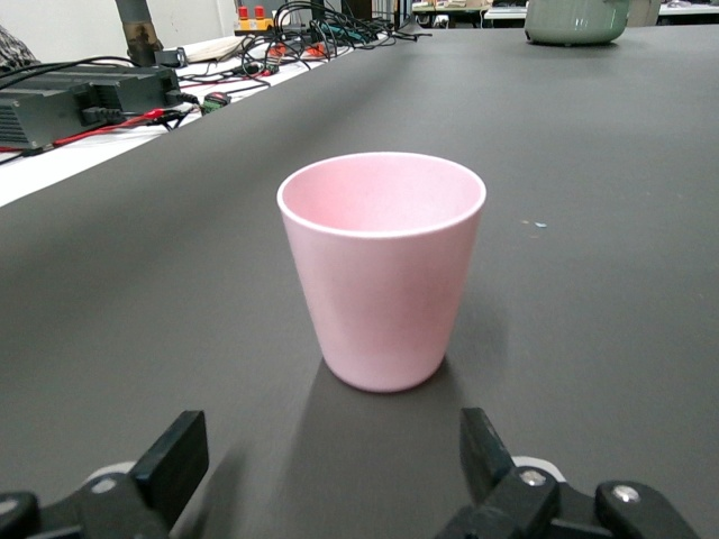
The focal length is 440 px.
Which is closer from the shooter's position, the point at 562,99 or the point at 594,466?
the point at 594,466

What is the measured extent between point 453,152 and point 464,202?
0.931 feet

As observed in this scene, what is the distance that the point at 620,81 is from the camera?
70.4cm

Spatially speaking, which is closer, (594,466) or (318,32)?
(594,466)

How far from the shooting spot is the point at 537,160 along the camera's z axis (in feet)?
1.35

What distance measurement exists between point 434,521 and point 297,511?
0.04 metres

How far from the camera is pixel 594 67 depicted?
81.2cm

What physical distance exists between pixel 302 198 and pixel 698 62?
0.99 meters

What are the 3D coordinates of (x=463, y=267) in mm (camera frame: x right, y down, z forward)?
(36, -2, 157)

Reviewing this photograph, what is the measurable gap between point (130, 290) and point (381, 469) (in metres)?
0.18

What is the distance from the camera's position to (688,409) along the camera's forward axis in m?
0.17

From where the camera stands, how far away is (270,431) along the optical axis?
0.551 ft

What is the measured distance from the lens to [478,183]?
6.32 inches

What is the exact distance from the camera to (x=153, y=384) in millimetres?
190

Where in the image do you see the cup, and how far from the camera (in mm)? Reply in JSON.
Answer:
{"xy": [382, 271], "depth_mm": 139}

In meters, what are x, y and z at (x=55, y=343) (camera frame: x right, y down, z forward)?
(-0.154, 0.034, 0.215)

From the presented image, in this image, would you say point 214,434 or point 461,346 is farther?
point 461,346

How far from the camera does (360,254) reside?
0.446ft
